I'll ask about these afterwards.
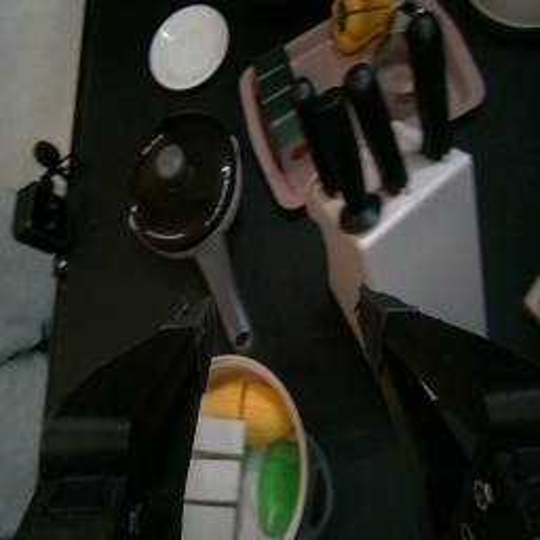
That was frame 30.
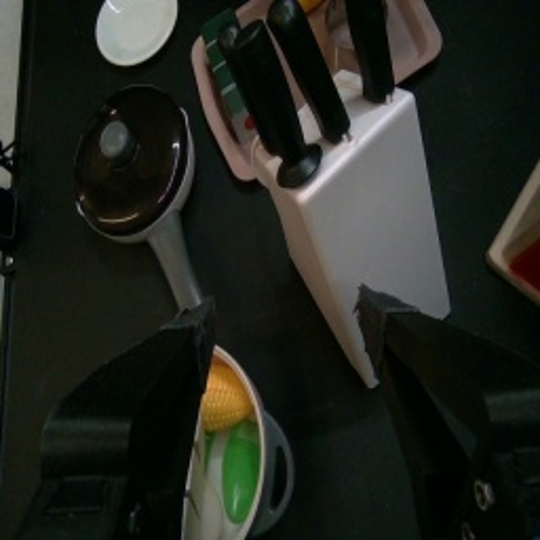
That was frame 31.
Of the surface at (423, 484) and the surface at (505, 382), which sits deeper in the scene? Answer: The surface at (423, 484)
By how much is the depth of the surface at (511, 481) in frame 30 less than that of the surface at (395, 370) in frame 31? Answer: 5.3 centimetres
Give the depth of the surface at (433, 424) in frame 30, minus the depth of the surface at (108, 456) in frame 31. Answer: 3.9 centimetres
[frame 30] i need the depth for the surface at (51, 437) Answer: 7.1 centimetres
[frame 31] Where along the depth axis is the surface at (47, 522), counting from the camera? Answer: 6.5 centimetres
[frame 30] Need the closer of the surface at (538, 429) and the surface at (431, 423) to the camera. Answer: The surface at (538, 429)
